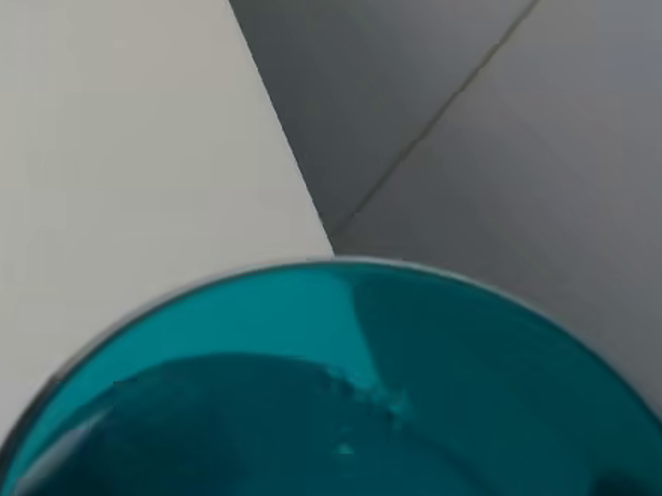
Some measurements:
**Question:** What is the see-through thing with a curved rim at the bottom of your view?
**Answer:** It looks like a round, translucent teal object, possibly a cup, bowl or lid, but I can't tell which.

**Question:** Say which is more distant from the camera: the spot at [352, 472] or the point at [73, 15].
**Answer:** the point at [73, 15]

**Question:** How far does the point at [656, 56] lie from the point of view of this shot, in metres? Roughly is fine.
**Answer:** 0.43 m

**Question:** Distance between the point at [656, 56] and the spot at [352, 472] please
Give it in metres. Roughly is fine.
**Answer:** 0.36 m

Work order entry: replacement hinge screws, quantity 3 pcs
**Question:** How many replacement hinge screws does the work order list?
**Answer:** The work order lists 3 pcs of replacement hinge screws.

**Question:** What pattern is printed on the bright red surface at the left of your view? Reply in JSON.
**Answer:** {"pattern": null, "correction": "The surface at the left is plain off-white, not bright red, and no printed pattern is visible on it."}

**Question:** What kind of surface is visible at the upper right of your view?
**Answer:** It is a smooth grey surface with a thin line running diagonally across it, like a tiled floor.

